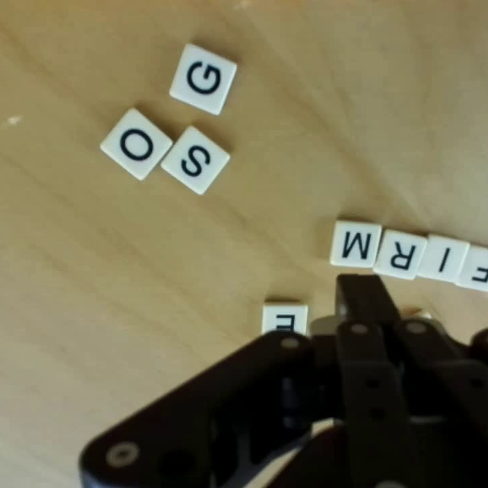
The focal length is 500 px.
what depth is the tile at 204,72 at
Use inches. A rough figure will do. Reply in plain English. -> The camera sees the tile at 204,72 at a depth of 7 in.
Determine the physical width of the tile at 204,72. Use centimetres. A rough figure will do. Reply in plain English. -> The physical width of the tile at 204,72 comes out to 2 cm.
